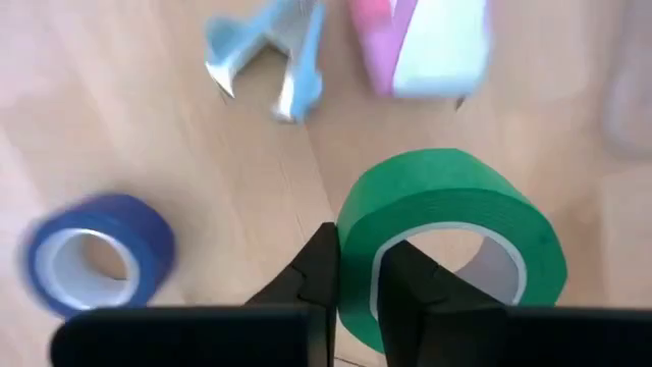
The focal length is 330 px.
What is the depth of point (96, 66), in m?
0.16
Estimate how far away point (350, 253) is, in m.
0.09
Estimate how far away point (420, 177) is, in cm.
8.6
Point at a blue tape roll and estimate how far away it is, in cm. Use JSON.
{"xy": [112, 217], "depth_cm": 15.3}
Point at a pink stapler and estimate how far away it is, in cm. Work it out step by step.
Position in the image: (424, 36)
Edge pixels: (363, 48), (490, 48)
Size in pixels = 490 - 363 = 127 px
True size: about 5.0 cm
Depth = focal length * true size / size in pixels = 330 * 5.0 / 127 = 13.0 cm
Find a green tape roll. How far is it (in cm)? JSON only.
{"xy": [431, 189], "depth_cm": 8.0}
